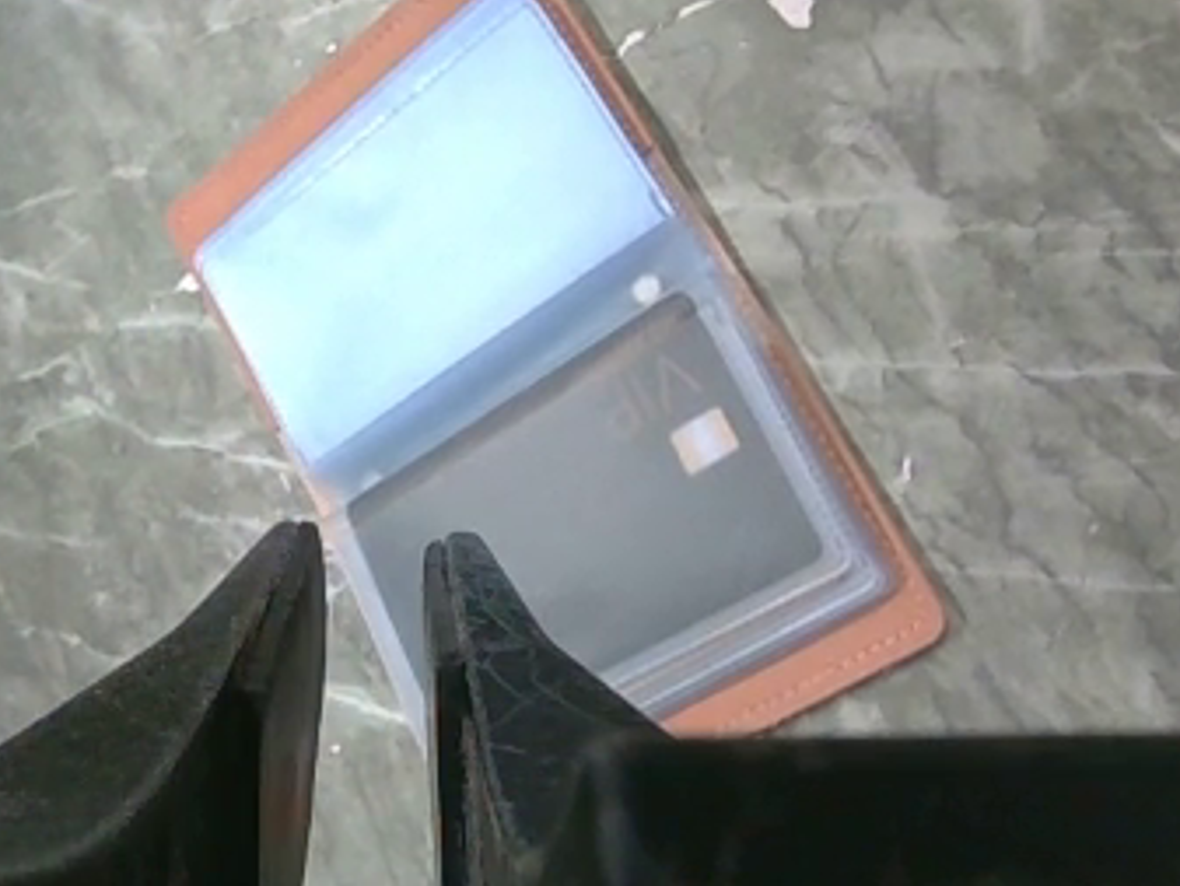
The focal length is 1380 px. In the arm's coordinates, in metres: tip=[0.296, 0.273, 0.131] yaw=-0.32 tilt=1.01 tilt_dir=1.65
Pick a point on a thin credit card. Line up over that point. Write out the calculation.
Thin credit card: at (635, 502)
Where the gripper would land: (736, 490)
Error right in the image ≈ -0.019 m
Error up in the image ≈ -0.002 m
Image right, in the arm's axes = (cos(yaw), sin(yaw)) = (cos(-0.32), sin(-0.32)) = (0.949, -0.315)
Image up, in the arm's axes = (-sin(yaw), cos(yaw)) = (0.315, 0.949)
Move = error right × image right + error up × image up = -0.019 × (0.949, -0.315) + (-0.002) × (0.315, 0.949) = (-0.019, 0.004) m
Target = tip + move = (0.296, 0.273) + (-0.019, 0.004) = (0.277, 0.277) m
Distance to move = √((-0.019)² + 0.004²) = 0.019 m
Already lined up (within 0.02 m)? 0.019 < 0.02, so yes
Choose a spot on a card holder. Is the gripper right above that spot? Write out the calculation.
Card holder: at (495, 327)
Where the gripper would land: (736, 490)
Error right in the image ≈ -0.049 m
Error up in the image ≈ 0.030 m
Image right, in the arm's axes = (cos(yaw), sin(yaw)) = (cos(-0.32), sin(-0.32)) = (0.949, -0.315)
Image up, in the arm's axes = (-sin(yaw), cos(yaw)) = (0.315, 0.949)
Move = error right × image right + error up × image up = -0.049 × (0.949, -0.315) + 0.030 × (0.315, 0.949) = (-0.037, 0.044) m
Target = tip + move = (0.296, 0.273) + (-0.037, 0.044) = (0.259, 0.317) m
Distance to move = √((-0.037)² + 0.044²) = 0.057 m
Lined up (within 0.02 m)? 0.057 ≥ 0.02, so no
